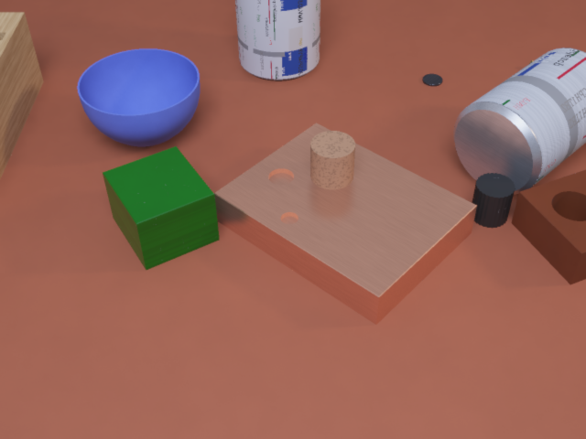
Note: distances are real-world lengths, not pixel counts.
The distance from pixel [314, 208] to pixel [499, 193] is 12.9 centimeters.
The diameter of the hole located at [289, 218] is 1.2 centimeters.
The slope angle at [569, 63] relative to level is 2°.
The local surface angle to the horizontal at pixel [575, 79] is 22°.
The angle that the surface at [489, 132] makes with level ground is 90°.
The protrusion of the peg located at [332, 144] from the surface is 2.8 centimeters.
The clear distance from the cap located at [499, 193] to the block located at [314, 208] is 1.1 centimeters.
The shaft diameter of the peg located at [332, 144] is 3.1 centimeters.
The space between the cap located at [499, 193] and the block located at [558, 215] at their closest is 0.3 centimeters.
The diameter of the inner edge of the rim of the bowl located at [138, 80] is 9.1 centimeters.
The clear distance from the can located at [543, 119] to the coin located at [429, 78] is 7.9 centimeters.
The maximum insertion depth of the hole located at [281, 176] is 0.4 centimeters.
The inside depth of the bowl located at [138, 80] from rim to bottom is 4.7 centimeters.
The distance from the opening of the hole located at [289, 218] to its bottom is 0.4 centimeters.
